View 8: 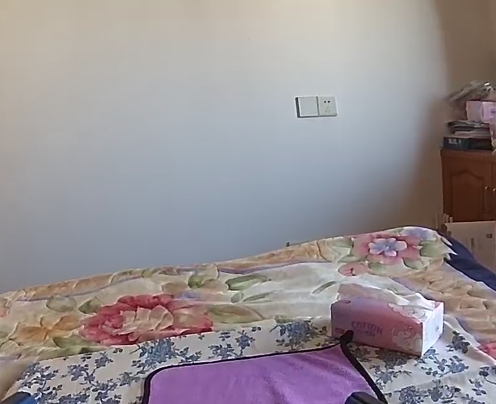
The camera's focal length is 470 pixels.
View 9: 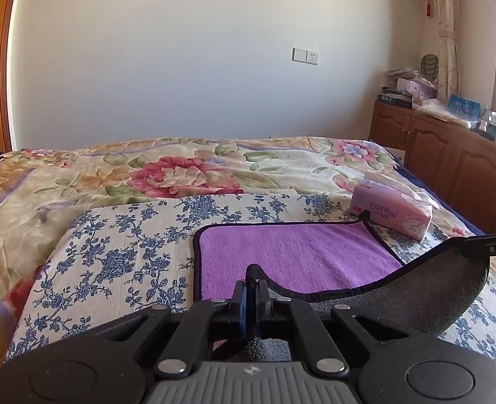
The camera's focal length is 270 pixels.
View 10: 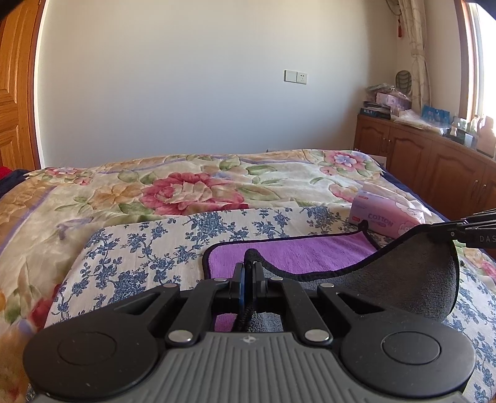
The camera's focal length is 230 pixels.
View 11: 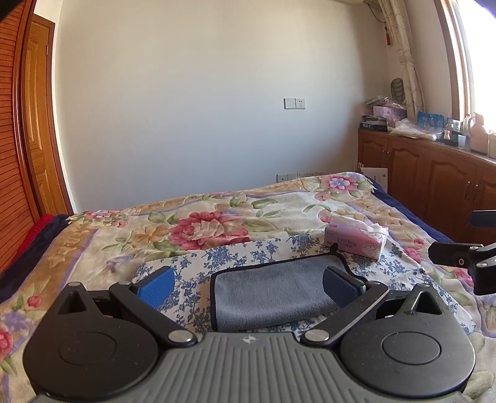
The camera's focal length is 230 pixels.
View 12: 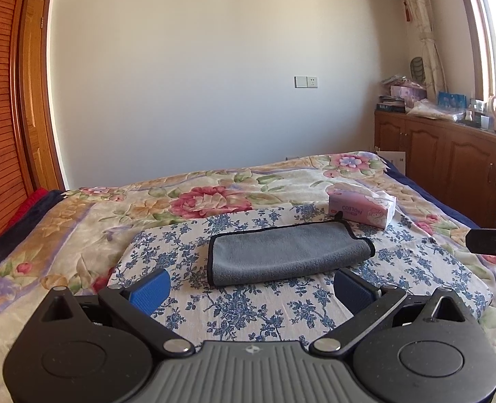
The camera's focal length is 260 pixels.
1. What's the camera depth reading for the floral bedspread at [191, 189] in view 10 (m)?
0.61
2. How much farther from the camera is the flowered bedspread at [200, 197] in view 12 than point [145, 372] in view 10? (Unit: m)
0.83
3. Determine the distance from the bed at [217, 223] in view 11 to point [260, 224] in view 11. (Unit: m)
0.15
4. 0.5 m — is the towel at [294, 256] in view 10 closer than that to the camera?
Yes.
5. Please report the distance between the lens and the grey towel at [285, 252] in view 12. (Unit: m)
0.48
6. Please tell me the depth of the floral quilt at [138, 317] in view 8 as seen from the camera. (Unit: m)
0.93
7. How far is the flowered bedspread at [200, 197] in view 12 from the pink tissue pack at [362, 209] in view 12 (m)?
0.54
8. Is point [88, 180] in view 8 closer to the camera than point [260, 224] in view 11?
No.
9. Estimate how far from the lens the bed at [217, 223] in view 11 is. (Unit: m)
0.81
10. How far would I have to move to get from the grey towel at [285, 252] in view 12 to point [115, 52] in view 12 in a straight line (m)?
1.82
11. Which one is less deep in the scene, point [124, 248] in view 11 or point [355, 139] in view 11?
point [124, 248] in view 11
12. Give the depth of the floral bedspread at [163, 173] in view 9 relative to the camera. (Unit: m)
0.65
